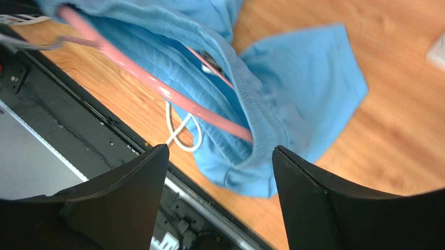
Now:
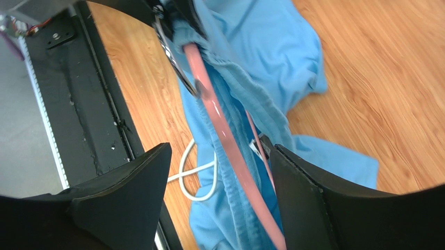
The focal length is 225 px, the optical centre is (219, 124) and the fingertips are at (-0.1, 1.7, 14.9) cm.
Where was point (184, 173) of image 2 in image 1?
[175, 132]
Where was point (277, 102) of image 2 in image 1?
[219, 24]
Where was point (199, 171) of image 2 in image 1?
[186, 124]
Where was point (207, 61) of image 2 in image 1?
[88, 14]
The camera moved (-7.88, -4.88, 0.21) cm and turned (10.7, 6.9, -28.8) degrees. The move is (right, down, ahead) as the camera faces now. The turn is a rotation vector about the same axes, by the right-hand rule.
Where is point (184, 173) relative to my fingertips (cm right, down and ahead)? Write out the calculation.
In image 1: (175, 132)
Lens distortion: small
Corrected for the turn = (175, 132) rotated by (-10.7, -6.9, 28.8) degrees = (137, 144)
Shift in x = 137 - 184 = -47 px
Pixels from centre = 137 - 219 = -82 px
Depth = (focal length × move right - pixels from centre × move ahead) / shift = (225 × (-7.88) - (-82) × 0.21) / (-47) = (-1773 - (-17.22)) / (-47) = -1755.78 / (-47) = 37.4 cm
Right of the camera = (x - centre x) × depth / focal length = (184 - 219) × 37.4 / 225 = -5.8 cm
Down from the camera = (y - centre y) × depth / focal length = (173 - 124) × 37.4 / 225 = 8.1 cm
From the fingertips = (right, down, depth) - fingertips = (-5.8, 8.1, 37.4) - (-0.1, 1.7, 14.9) = (-5.7, 6.4, 22.5) cm
Between the fingers? no
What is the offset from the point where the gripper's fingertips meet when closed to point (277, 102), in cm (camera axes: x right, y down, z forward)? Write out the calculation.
In image 1: (219, 24)
Lens distortion: small
Corrected for the turn = (219, 24) rotated by (-10.7, -6.9, 28.8) degrees = (229, 75)
Shift in x = 229 - 277 = -48 px
Pixels from centre = 229 - 219 = 10 px
Depth = (focal length × move right - pixels from centre × move ahead) / shift = (225 × (-7.88) - 10 × 0.21) / (-48) = (-1773 - 2.1) / (-48) = -1775.1 / (-48) = 37.0 cm
Right of the camera = (x - centre x) × depth / focal length = (277 - 219) × 37.0 / 225 = 9.5 cm
Down from the camera = (y - centre y) × depth / focal length = (102 - 124) × 37.0 / 225 = -3.6 cm
From the fingertips = (right, down, depth) - fingertips = (9.5, -3.6, 37.0) - (-0.1, 1.7, 14.9) = (9.6, -5.3, 22.1) cm
Between the fingers? no
